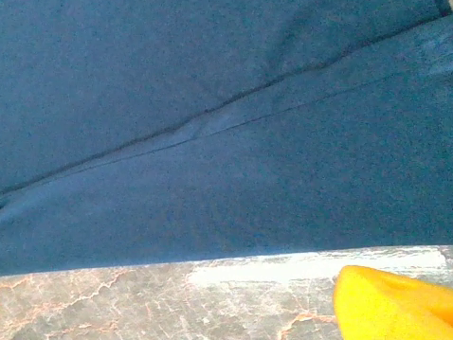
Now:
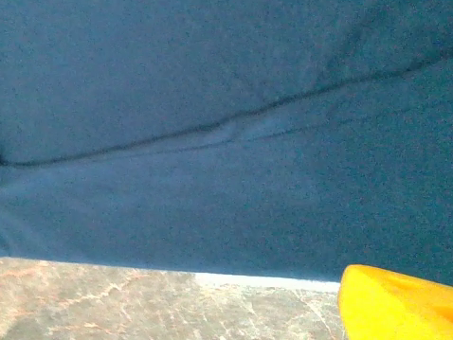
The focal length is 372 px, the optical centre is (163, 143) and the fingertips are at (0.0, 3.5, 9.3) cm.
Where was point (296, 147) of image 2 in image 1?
[250, 137]
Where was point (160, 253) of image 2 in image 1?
[145, 248]
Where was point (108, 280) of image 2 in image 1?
[97, 280]
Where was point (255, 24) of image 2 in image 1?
[205, 31]
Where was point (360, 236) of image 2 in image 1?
[311, 210]
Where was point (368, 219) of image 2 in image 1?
[316, 194]
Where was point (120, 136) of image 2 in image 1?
[94, 147]
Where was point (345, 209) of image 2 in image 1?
[297, 188]
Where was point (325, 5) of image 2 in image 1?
[262, 11]
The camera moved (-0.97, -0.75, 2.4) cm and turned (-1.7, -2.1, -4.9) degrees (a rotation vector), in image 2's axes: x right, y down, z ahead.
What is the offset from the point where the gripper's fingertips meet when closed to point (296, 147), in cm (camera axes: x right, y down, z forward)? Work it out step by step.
Same point in image 1: (250, 137)
Lens distortion: small
With the camera's turn undone = (250, 137) rotated by (1.7, 2.1, 4.9) degrees = (265, 134)
Disparity in x = 265 - 296 = -31 px
Pixels from centre = 265 - 163 = 102 px
Depth = (focal length · move right - pixels from centre · move ahead) / disparity = (372 · (-0.97) - 102 · 2.4) / (-31) = (-360.84 - 244.8) / (-31) = -605.64 / (-31) = 19.5 cm
Right of the camera = (x - centre x) · depth / focal length = (296 - 163) · 19.5 / 372 = 7.0 cm
Down from the camera = (y - centre y) · depth / focal length = (147 - 143) · 19.5 / 372 = 0.2 cm
Offset = (right, down, depth) - fingertips = (7.0, 0.2, 19.5) - (0.0, 3.5, 9.3) = (7.0, -3.3, 10.2) cm
Between the fingers? no
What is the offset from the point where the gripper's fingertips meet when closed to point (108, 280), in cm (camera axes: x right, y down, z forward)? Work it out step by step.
Same point in image 1: (97, 280)
Lens distortion: small
With the camera's turn undone = (97, 280) rotated by (1.7, 2.1, 4.9) degrees = (101, 261)
Disparity in y = 261 - 280 = -19 px
Pixels from centre = 261 - 143 = 118 px
Depth = (focal length · move down - pixels from centre · move ahead) / disparity = (372 · (-0.75) - 118 · 2.4) / (-19) = (-279 - 283.2) / (-19) = -562.2 / (-19) = 29.6 cm
Right of the camera = (x - centre x) · depth / focal length = (108 - 163) · 29.6 / 372 = -4.4 cm
Down from the camera = (y - centre y) · depth / focal length = (280 - 143) · 29.6 / 372 = 10.9 cm
Offset = (right, down, depth) - fingertips = (-4.4, 10.9, 29.6) - (0.0, 3.5, 9.3) = (-4.4, 7.4, 20.3) cm
Between the fingers? no
